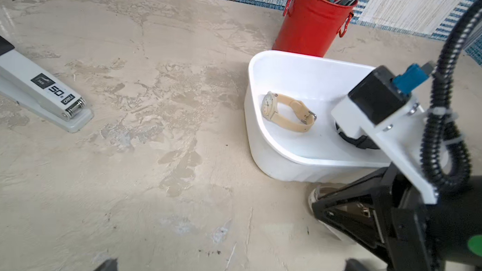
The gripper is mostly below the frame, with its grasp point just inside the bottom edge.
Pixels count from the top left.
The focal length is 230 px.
How far does the storage box at (270, 153) sit from the gripper fingertips? I need it in cm.

14.7cm

Does the beige-strap watch at (287, 113) sit on the left-hand side of the gripper in this picture? (yes/no)

no

Would a 10cm advance of the TCP along its approach vector fall short of the beige-strap watch at (287, 113)? (yes/no)

yes

